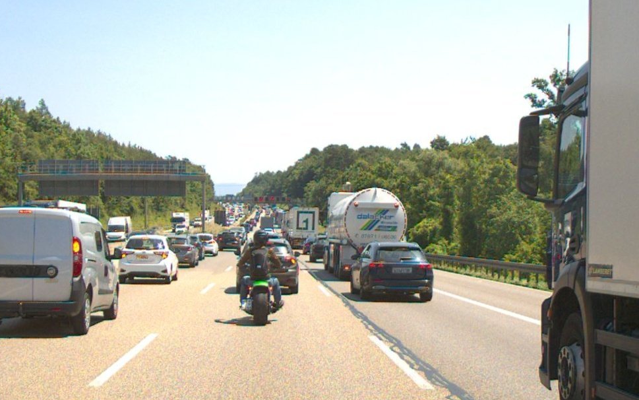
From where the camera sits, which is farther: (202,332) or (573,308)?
(202,332)

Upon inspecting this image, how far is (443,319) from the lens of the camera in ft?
68.9

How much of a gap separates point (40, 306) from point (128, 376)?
4.27 meters

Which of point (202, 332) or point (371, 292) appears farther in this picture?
point (371, 292)

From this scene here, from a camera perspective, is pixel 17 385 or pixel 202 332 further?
pixel 202 332

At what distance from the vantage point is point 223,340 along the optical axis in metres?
16.0

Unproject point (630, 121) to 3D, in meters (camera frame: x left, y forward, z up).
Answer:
(-2.12, 7.33, 0.51)

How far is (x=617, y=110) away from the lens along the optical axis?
7590mm

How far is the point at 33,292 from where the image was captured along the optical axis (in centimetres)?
1555

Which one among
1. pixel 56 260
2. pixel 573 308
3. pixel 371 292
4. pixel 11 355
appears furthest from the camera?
pixel 371 292

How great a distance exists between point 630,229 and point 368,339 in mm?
9532

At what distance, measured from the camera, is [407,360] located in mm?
13558

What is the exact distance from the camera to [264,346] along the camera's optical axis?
1507 cm

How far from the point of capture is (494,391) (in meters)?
10.9

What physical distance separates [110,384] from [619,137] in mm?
6065

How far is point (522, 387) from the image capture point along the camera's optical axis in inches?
439

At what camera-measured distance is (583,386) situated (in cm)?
855

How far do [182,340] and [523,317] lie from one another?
28.8 feet

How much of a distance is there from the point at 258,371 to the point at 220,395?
1.81 meters

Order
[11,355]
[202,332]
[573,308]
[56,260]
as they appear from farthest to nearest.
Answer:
[202,332], [56,260], [11,355], [573,308]

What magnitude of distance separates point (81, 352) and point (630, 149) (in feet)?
28.8

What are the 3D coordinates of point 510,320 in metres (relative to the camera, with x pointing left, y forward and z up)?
(-3.78, 21.16, -2.28)

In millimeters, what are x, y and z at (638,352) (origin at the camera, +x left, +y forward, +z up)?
(-2182, 7286, -996)
